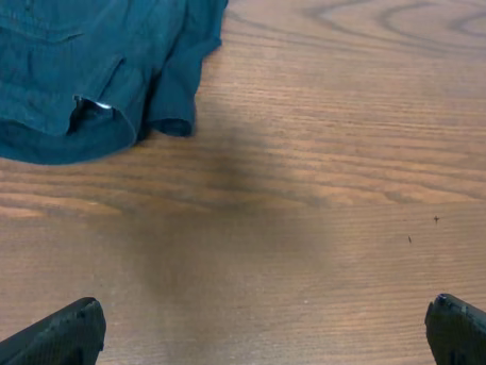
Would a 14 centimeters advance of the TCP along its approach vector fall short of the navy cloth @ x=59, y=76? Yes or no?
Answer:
Yes.
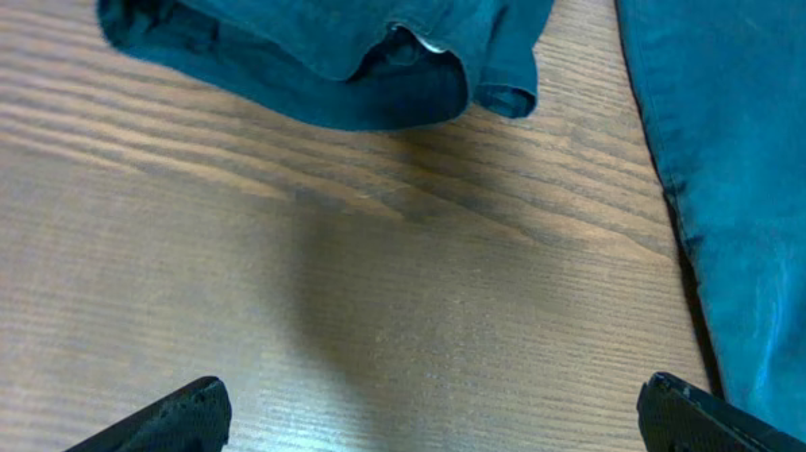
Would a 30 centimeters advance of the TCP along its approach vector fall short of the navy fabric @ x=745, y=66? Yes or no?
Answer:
No.
